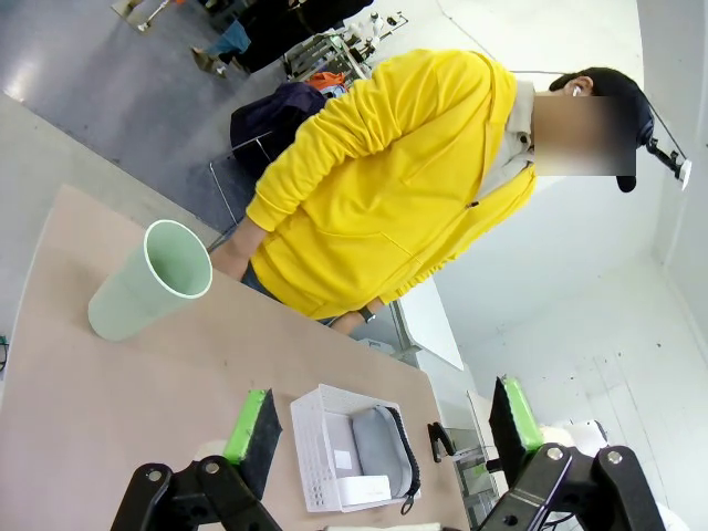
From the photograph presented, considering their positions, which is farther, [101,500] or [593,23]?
[593,23]

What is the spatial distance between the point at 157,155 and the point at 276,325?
1.79m

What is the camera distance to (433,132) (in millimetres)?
661

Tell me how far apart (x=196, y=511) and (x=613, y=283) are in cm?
406.9

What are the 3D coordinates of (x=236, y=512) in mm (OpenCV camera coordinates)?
(-29, 52, 78)

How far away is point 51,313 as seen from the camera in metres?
0.36

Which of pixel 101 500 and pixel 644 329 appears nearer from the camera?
pixel 101 500

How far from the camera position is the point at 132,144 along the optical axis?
182.8cm

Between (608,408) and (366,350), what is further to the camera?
(608,408)

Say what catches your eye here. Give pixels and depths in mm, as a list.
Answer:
- basket [315,444]: 602 mm
- green cup [149,282]: 341 mm

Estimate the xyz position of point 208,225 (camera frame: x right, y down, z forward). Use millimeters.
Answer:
(-877, -343, 2149)

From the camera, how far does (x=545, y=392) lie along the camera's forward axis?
3.31 metres

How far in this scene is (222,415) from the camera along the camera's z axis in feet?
1.73

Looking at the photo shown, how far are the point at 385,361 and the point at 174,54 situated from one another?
2913mm

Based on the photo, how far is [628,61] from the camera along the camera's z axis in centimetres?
265.2

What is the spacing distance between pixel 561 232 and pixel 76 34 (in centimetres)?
384.7

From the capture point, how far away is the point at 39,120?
51.03 inches

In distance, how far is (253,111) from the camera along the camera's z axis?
2175 mm
